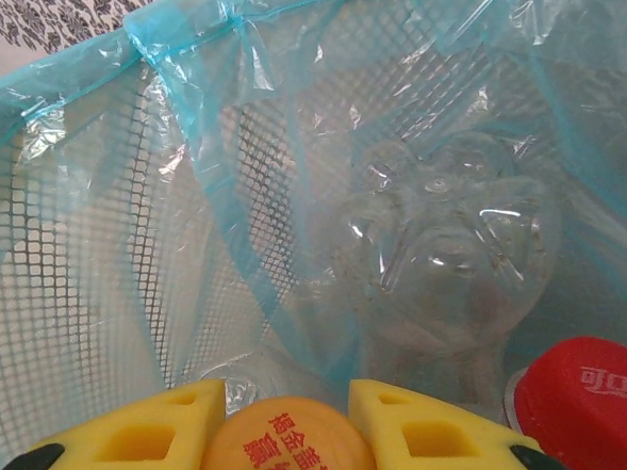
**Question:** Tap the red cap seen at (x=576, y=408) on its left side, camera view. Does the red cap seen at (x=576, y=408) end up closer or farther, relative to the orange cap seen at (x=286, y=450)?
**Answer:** farther

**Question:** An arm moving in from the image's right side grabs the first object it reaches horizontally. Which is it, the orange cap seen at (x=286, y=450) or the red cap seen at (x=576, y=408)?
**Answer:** the red cap

